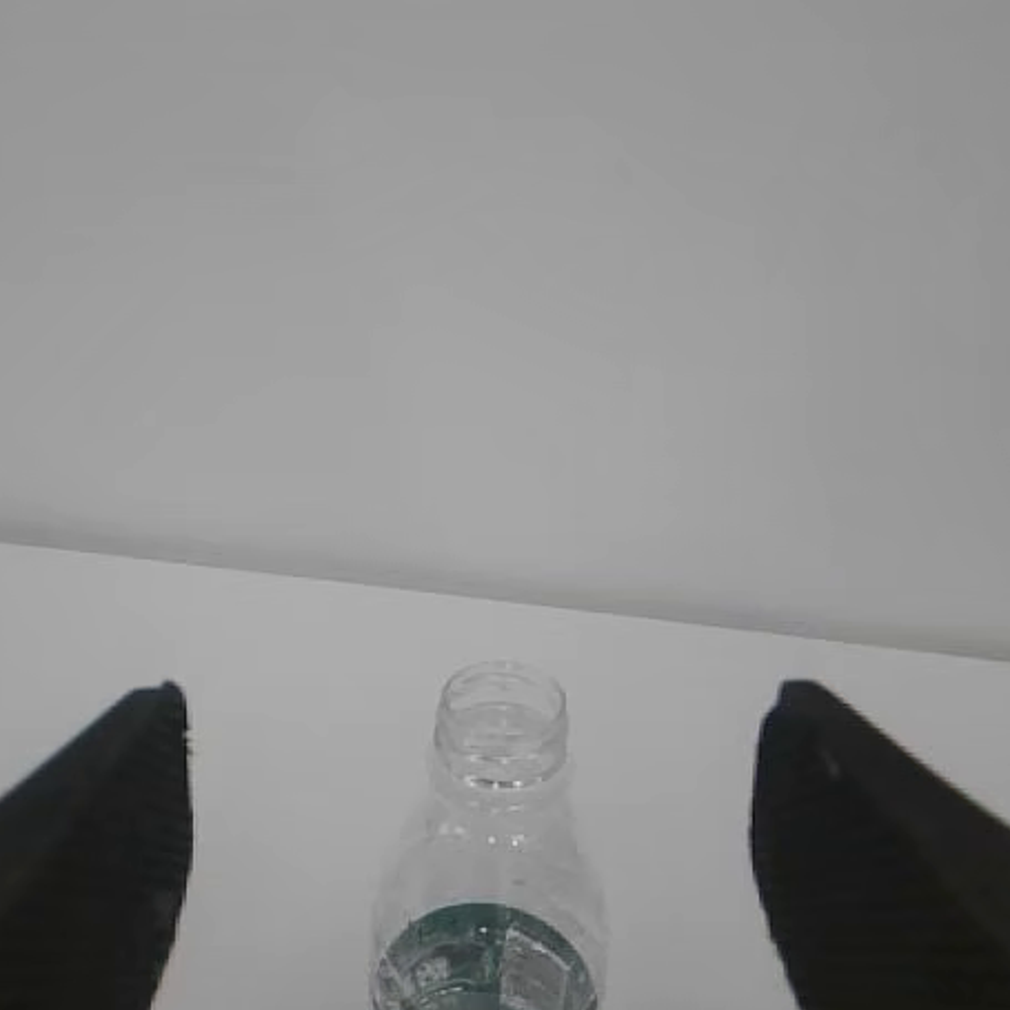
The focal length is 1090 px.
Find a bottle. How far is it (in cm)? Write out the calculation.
Pixel: (491, 911)
Opposite edges: (394, 863), (587, 863)
Apparent size = 587 − 394 = 193 px
True size ≈ 4.7 cm
Depth = focal length × true size / apparent size = 1090 × 4.7 / 193 = 26.5 cm
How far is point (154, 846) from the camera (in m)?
0.103
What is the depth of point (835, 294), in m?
0.494
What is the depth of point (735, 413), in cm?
53.0
